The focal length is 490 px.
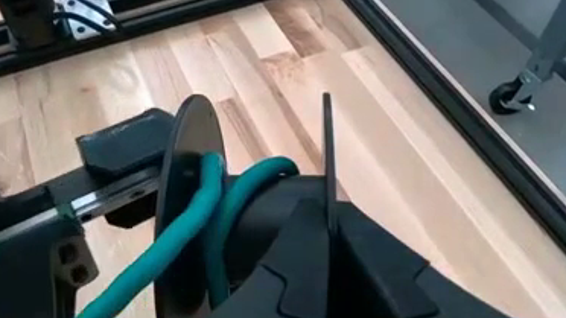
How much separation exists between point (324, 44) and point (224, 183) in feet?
1.55

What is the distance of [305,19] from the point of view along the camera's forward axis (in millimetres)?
606

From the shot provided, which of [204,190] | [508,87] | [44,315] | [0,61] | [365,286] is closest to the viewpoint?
[365,286]

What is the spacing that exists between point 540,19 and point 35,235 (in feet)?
6.81

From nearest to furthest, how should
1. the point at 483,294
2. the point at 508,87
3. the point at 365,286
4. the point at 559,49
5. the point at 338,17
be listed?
1. the point at 365,286
2. the point at 483,294
3. the point at 338,17
4. the point at 559,49
5. the point at 508,87

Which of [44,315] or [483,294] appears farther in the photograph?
[483,294]

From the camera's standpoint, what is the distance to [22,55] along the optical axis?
1.776ft

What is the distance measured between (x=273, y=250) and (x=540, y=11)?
84.32 inches

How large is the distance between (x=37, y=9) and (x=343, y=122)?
1.129ft

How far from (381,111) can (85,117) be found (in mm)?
310

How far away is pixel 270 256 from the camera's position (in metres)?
0.08

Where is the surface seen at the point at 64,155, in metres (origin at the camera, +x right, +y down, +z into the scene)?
(-0.215, -0.003, 0.481)

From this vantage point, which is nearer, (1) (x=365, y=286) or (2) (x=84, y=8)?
(1) (x=365, y=286)

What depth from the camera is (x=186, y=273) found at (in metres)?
0.12

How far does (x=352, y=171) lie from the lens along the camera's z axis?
0.47 m

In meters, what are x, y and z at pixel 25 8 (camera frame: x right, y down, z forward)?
(-0.271, -0.158, 0.507)

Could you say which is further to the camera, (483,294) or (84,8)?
(84,8)

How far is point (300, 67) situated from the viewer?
556 millimetres

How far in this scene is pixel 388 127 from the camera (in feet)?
1.66

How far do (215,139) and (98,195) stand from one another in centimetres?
5.4

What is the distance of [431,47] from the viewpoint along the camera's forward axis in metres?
1.74

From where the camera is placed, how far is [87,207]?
6.61 inches

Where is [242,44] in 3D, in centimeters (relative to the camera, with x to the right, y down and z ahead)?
(-4.8, -13.5, 57.7)
